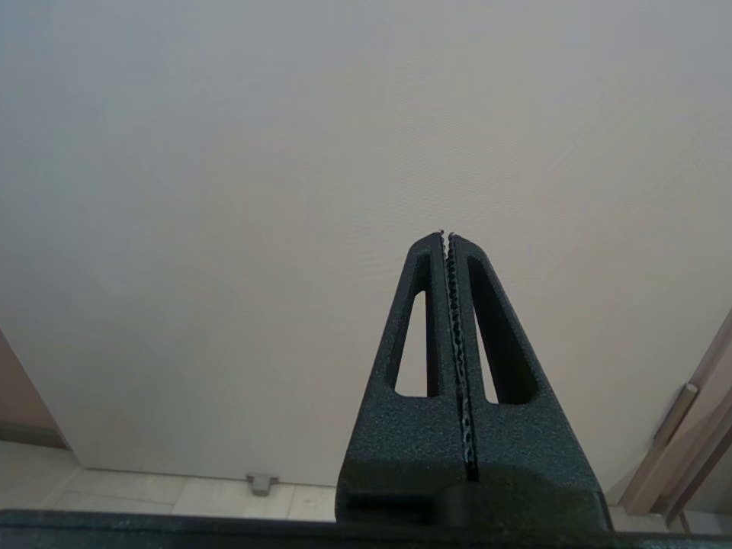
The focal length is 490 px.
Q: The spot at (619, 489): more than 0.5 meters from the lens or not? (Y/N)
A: Y
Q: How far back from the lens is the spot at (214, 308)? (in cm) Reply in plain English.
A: Relative to the camera, the spot at (214, 308) sits at a depth of 57.0 centimeters.
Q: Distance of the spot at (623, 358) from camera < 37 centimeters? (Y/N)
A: N
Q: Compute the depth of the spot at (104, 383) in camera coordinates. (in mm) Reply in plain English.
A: From the viewpoint of this photo, the spot at (104, 383) is 683 millimeters away.
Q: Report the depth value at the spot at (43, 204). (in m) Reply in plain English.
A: The spot at (43, 204) lies at roughly 0.508 meters from the camera.
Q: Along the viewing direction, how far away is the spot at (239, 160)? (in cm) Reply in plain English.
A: The spot at (239, 160) sits 45.1 centimeters from the camera.
